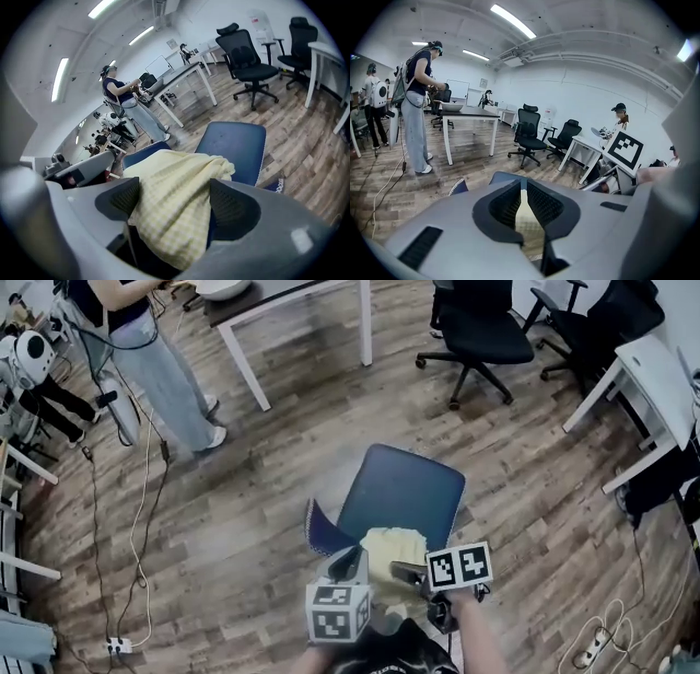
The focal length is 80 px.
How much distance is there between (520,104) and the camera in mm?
3204

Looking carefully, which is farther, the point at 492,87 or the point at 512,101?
the point at 492,87

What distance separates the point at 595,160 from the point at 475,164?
6.227ft

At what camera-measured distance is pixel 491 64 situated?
3440 mm

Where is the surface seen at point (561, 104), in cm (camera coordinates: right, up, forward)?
(106.7, 101.3, 219.1)

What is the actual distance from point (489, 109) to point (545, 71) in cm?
250.8

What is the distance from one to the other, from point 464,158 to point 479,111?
79.5 centimetres

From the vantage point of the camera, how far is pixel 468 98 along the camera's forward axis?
3.613m

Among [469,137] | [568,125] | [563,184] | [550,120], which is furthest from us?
[550,120]

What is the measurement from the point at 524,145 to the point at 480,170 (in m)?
0.742

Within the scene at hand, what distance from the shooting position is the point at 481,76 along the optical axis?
352.0 cm

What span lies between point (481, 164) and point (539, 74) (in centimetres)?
330.6

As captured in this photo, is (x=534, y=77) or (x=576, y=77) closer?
(x=576, y=77)

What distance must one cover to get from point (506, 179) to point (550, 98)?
8.453 feet

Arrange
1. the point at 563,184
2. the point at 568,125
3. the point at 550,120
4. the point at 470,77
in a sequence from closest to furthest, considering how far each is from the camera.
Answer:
the point at 563,184 < the point at 568,125 < the point at 550,120 < the point at 470,77

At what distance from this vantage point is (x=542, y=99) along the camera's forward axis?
2567 mm

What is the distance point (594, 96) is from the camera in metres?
1.608

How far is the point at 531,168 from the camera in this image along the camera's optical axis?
56.63 inches

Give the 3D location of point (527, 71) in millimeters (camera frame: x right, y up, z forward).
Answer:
(94, 2819, 2845)

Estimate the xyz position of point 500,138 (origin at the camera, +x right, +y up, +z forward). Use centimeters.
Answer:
(-69.1, 5.4, 226.4)

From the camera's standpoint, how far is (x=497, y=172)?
2.085 feet

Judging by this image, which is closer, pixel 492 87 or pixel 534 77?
pixel 534 77

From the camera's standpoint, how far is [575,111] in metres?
1.985
